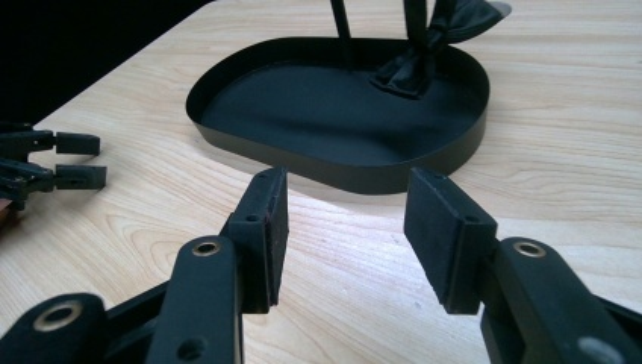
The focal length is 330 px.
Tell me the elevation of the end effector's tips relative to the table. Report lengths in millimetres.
The drop is 96 mm.
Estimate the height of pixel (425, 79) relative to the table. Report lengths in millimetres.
It's 40 mm up.
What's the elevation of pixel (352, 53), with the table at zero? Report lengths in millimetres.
It's 22 mm up.
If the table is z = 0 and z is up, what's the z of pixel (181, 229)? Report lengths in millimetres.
It's 0 mm up.
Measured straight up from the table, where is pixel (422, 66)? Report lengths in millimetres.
It's 47 mm up.
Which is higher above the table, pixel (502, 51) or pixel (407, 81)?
It's pixel (407, 81).
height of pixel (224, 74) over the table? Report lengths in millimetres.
Its height is 17 mm.
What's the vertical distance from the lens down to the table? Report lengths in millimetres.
It's 183 mm up.
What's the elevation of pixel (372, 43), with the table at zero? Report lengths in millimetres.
Its height is 29 mm.
